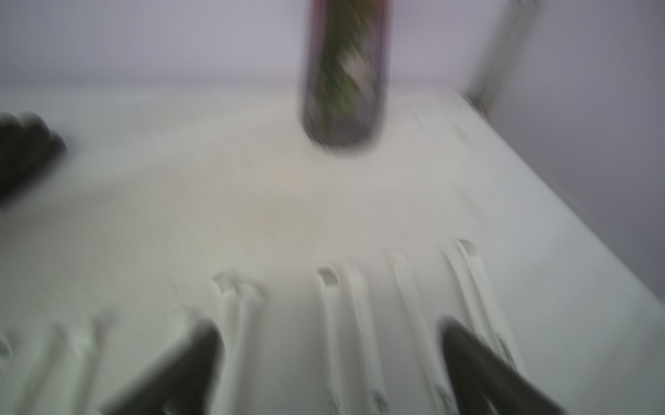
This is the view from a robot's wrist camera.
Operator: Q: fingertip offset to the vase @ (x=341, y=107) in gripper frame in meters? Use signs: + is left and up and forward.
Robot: (-0.012, +0.061, +0.203)
